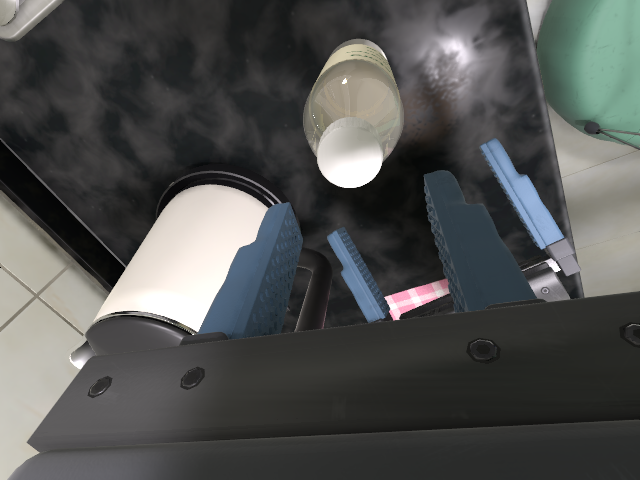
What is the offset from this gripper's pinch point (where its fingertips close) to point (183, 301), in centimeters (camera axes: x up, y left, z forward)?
(-6.1, 12.3, 13.3)

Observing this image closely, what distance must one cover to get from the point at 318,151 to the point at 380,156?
0.097ft

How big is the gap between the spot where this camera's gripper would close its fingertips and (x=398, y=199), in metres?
0.289

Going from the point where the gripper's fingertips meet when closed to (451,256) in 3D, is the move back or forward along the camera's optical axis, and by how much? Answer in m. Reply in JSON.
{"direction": "back", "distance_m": 0.055}

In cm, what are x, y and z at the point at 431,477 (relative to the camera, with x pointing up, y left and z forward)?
(-2.8, -1.3, 4.3)

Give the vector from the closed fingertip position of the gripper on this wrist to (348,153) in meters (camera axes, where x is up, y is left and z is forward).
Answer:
(0.028, 0.003, 0.023)

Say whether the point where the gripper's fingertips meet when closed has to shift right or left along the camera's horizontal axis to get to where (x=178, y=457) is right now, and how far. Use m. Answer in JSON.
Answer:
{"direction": "left", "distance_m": 0.037}

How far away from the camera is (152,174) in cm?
44.2

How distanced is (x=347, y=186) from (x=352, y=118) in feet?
0.107

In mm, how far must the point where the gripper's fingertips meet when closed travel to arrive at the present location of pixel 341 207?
291

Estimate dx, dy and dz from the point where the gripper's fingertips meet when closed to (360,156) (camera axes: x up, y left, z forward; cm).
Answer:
(2.7, -0.3, 2.3)

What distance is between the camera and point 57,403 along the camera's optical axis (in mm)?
71

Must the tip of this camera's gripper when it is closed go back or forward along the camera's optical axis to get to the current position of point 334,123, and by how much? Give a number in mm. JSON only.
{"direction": "forward", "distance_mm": 27}

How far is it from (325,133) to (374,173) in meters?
0.030

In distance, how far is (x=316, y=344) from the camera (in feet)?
0.216

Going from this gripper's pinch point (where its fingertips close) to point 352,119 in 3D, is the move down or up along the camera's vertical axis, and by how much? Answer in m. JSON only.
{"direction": "up", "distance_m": 0.045}

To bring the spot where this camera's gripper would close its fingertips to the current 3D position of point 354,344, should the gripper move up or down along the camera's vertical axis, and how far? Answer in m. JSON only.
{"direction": "down", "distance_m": 0.031}

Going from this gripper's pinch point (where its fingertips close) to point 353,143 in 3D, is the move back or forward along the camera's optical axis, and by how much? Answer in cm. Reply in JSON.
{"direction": "forward", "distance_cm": 2.0}

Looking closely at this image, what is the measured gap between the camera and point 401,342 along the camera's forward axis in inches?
2.40

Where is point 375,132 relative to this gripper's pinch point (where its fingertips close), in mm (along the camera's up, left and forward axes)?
(39, -10, 23)
